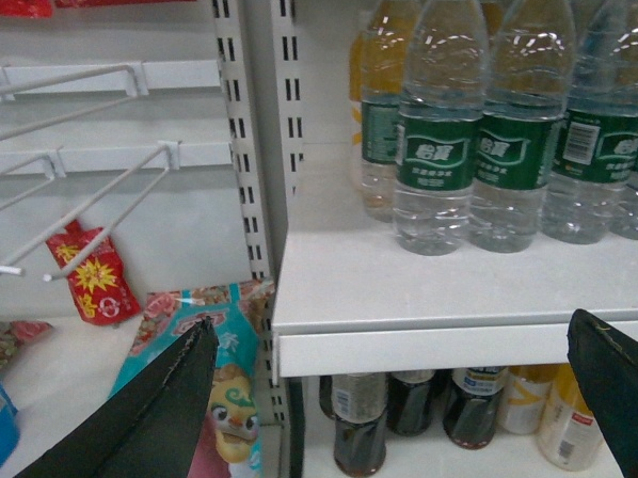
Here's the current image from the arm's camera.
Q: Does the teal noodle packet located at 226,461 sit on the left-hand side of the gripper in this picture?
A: yes
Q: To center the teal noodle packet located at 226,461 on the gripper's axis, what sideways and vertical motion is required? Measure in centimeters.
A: left: 13.1 centimeters, then down: 33.3 centimeters
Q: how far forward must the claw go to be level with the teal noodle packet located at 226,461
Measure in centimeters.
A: 18.2 centimeters
